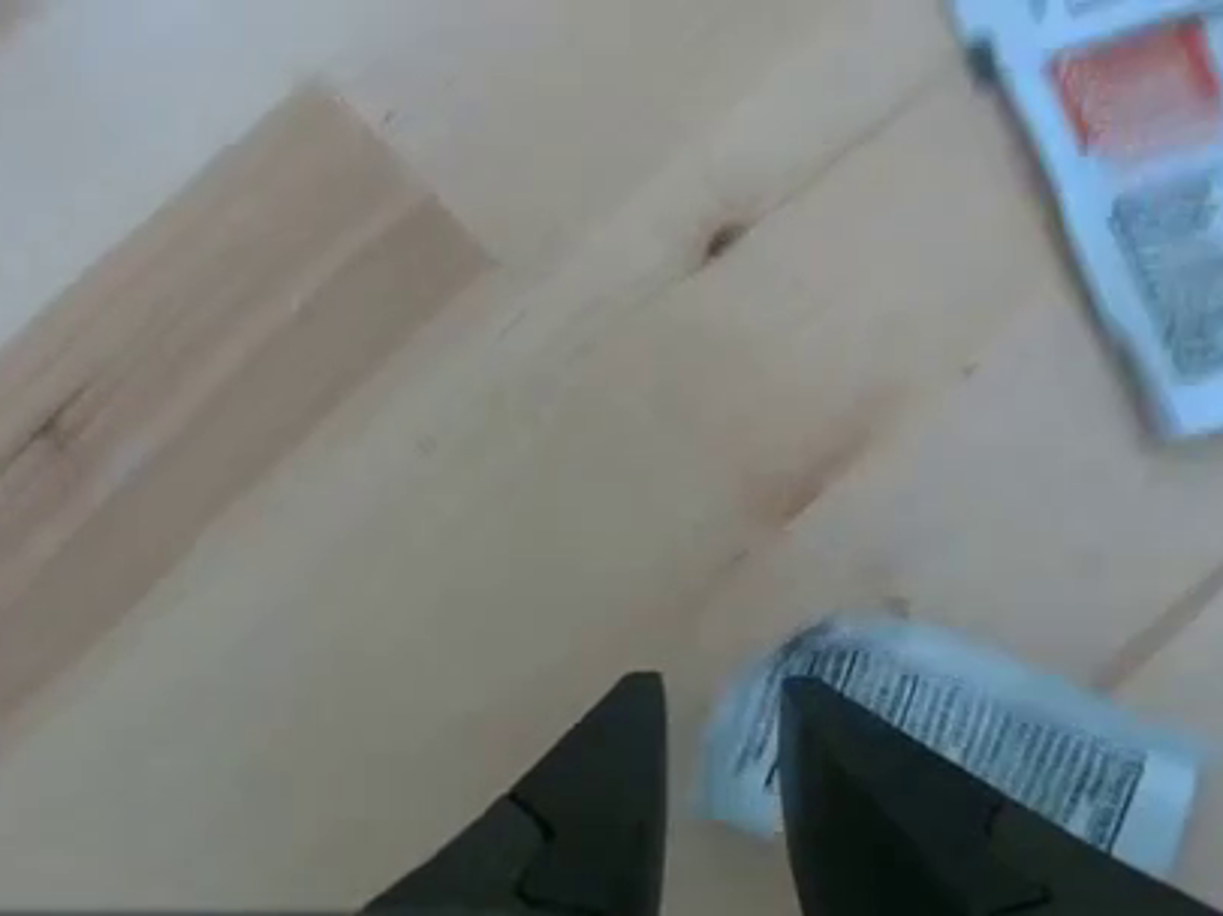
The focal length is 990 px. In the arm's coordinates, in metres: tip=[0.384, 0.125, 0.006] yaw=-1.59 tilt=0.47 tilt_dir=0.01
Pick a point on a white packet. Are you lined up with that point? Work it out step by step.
White packet: pixel (1134, 79)
Spot straight below the gripper: (717, 705)
Error right in the image ~ 0.054 m
Error up in the image ~ 0.080 m
Image right, in the arm's axes = (cos(yaw), sin(yaw)) = (cos(-1.59), sin(-1.59)) = (-0.019, -1.000)
Image up, in the arm's axes = (-sin(yaw), cos(yaw)) = (1.000, -0.019)
Move = error right * image right + error up * image up = 0.054 * (-0.019, -1.000) + 0.080 * (1.000, -0.019) = (0.079, -0.056) m
Goal = tip + move = (0.384, 0.125) + (0.079, -0.056) = (0.463, 0.069) m
Distance to move = sqrt(0.079**2 + (-0.056)**2) = 0.097 m
Lined up (within 0.02 m)? 0.097 >= 0.02, so no
